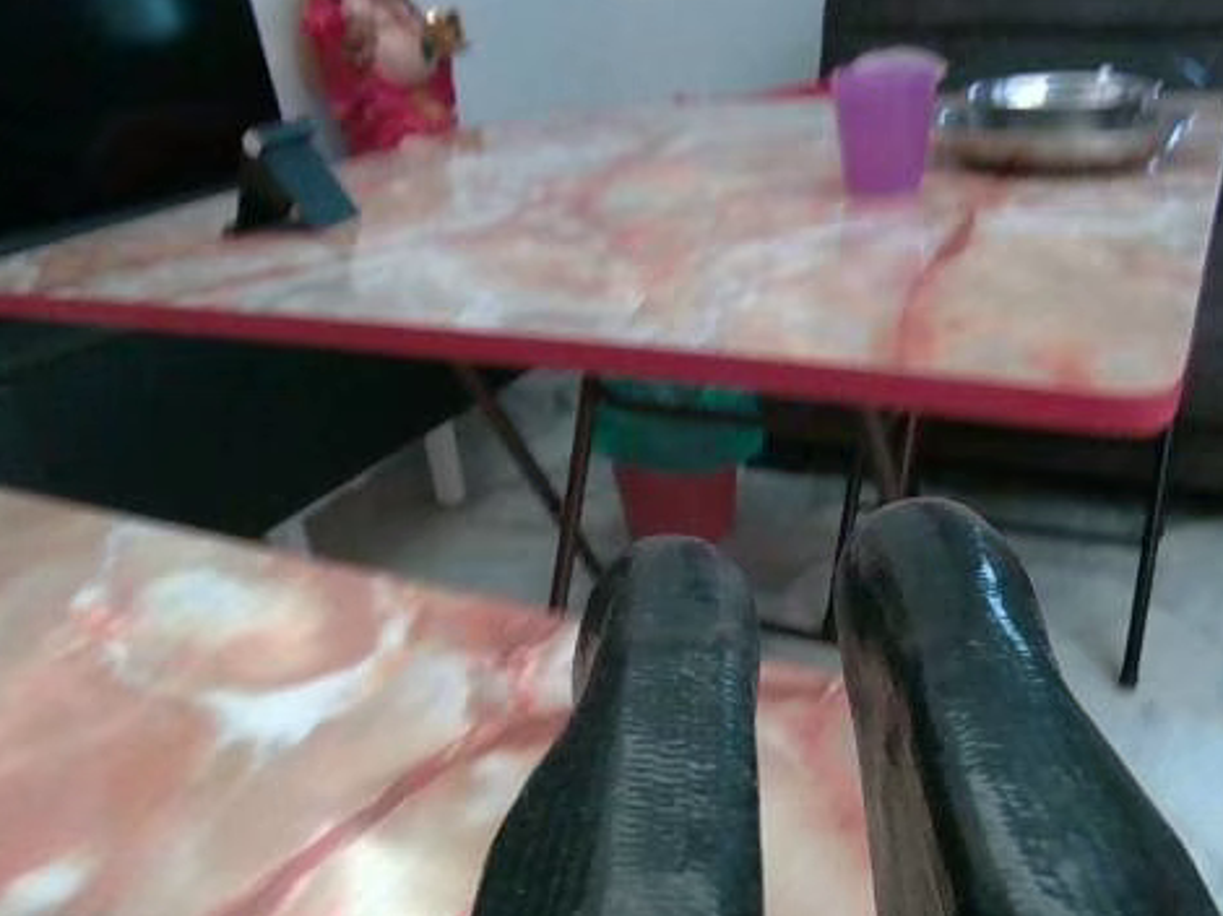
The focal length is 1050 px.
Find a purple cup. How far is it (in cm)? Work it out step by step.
Position in the image: (886, 92)
Endpoints: (839, 121), (932, 121)
Apparent span = 932 - 839 = 93 px
True span ~ 6.8 cm
Depth = focal length * true span / apparent span = 1050 * 6.8 / 93 = 76.8 cm
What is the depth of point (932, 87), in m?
0.756
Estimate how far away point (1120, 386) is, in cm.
44.8
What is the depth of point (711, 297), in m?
0.588
